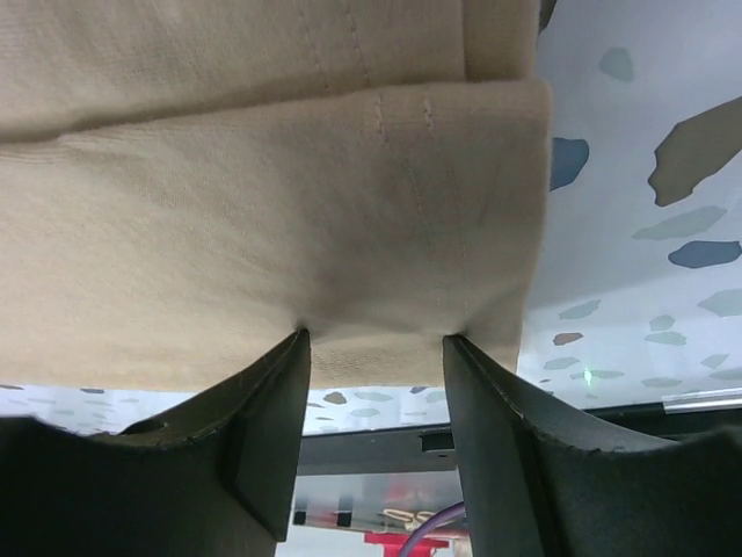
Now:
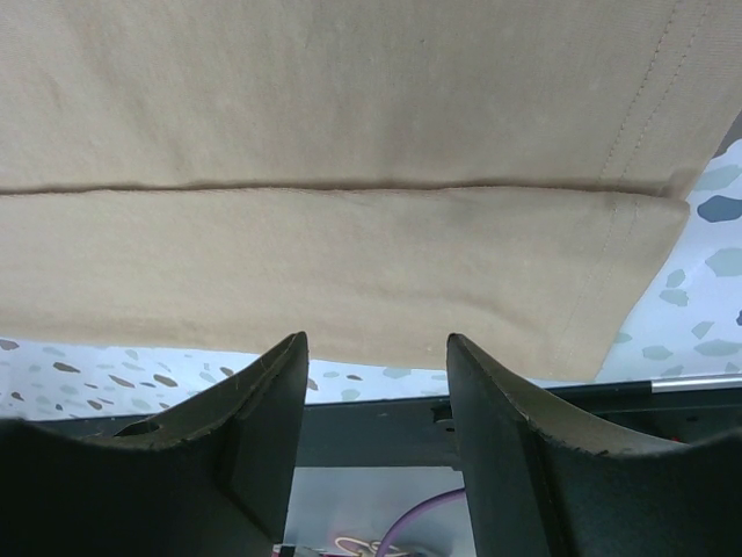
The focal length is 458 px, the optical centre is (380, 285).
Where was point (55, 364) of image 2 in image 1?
hidden
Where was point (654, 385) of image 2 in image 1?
[667, 408]
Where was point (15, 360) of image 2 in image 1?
hidden
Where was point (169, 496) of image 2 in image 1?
on the gripper
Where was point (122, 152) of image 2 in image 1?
out of view
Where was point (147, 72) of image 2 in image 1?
out of view
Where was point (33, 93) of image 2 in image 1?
out of view
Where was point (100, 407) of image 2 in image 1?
hidden
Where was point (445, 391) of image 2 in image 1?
[427, 422]
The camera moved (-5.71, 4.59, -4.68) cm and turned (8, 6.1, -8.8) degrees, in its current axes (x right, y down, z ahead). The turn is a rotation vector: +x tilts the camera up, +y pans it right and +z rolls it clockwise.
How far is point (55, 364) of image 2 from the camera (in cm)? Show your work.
Match in image 1: hidden, so can't triangulate
Depth: about 33.4 cm
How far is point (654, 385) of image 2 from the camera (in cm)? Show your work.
Match in image 1: (667, 408)
Lens distortion: small
Without the rotation = (667, 408) rotated by (-8, -6.1, 8.8) degrees = (590, 510)
Shift in y = 510 - 385 = 125 px
Pixels from centre = 510 - 285 = 225 px
Depth = (focal length * move down - pixels from centre * move ahead) / shift = (458 * 4.59 - 225 * (-4.68)) / 125 = (2102.22 - (-1053)) / 125 = 3155.22 / 125 = 25.2 cm
